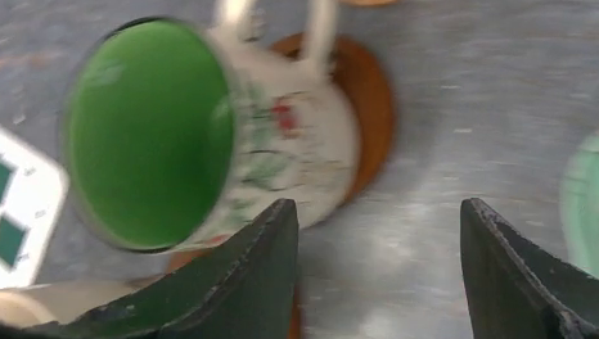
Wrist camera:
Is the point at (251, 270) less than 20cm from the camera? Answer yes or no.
yes

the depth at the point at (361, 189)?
32cm

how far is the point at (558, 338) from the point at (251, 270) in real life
5cm

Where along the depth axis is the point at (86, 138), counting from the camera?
27cm

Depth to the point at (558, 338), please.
6cm

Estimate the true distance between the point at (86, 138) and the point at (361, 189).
14cm

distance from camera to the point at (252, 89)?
23cm

